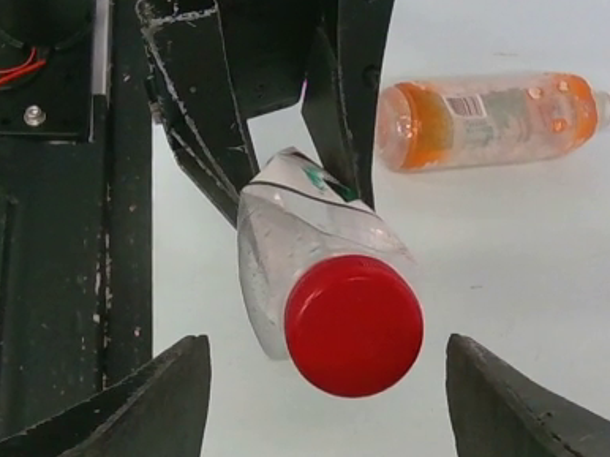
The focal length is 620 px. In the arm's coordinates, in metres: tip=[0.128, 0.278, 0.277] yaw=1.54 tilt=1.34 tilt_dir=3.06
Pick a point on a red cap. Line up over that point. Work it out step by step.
Red cap: at (353, 313)
Where the gripper would land: (325, 347)
Gap right in the picture ≈ 0.003 m
Gap up in the picture ≈ 0.004 m
Picture right, in the arm's axes = (cos(yaw), sin(yaw)) = (cos(1.54), sin(1.54)) = (0.031, 1.000)
Picture up, in the arm's axes = (-sin(yaw), cos(yaw)) = (-1.000, 0.031)
Move = gap right * picture right + gap up * picture up = 0.003 * (0.031, 1.000) + 0.004 * (-1.000, 0.031) = (-0.004, 0.003) m
New position = tip + move = (0.128, 0.278) + (-0.004, 0.003) = (0.124, 0.281) m
Length of the move = sqrt((-0.004)^2 + 0.003^2) = 0.005 m
Lined up already (within 0.02 m)? 0.005 < 0.02, so yes
